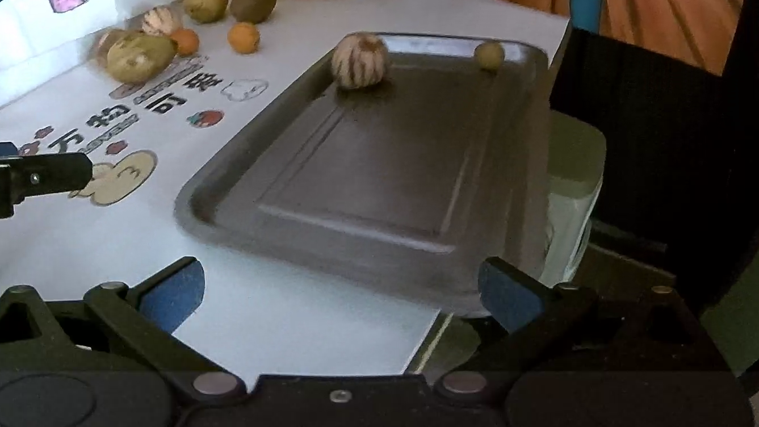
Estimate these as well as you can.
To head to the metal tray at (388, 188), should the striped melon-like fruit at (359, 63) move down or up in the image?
down
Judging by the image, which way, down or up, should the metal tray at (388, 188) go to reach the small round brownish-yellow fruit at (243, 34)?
up
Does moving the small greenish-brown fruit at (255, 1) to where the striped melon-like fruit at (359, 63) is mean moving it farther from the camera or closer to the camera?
closer
